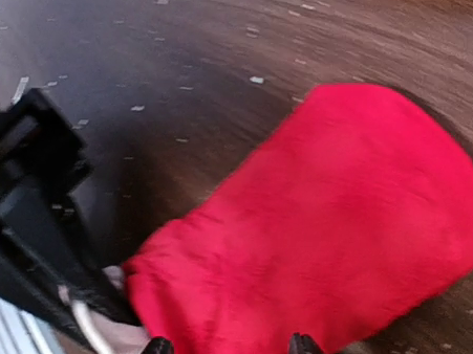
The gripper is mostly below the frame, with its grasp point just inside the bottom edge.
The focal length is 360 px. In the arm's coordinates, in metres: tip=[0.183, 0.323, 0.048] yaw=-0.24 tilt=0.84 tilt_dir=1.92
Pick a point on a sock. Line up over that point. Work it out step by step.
Sock: pixel (357, 214)
Spot straight below the gripper: (273, 332)
Offset right in the picture ≈ 0.031 m
Offset up in the picture ≈ 0.041 m
Picture right, in the arm's axes = (cos(yaw), sin(yaw)) = (cos(-0.24), sin(-0.24)) = (0.971, -0.238)
Picture up, in the arm's axes = (-sin(yaw), cos(yaw)) = (0.238, 0.971)
Move = offset right * picture right + offset up * picture up = 0.031 * (0.971, -0.238) + 0.041 * (0.238, 0.971) = (0.040, 0.032) m
Target = tip + move = (0.183, 0.323) + (0.040, 0.032) = (0.223, 0.355) m
Length of the move = sqrt(0.040^2 + 0.032^2) = 0.051 m
Lined up before the move (within 0.02 m)? 0.051 >= 0.02, so no
